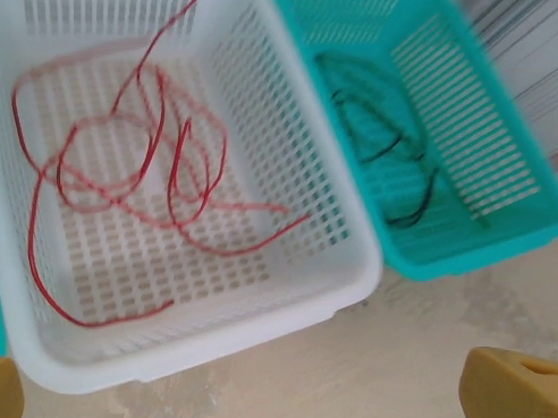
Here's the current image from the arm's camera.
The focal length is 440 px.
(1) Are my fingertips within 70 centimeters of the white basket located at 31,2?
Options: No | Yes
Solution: Yes
